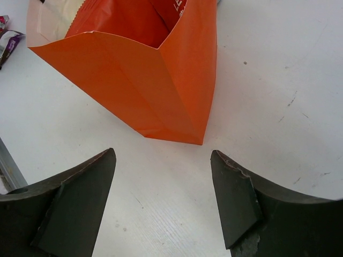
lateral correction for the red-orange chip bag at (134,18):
left
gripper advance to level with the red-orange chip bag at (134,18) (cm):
13
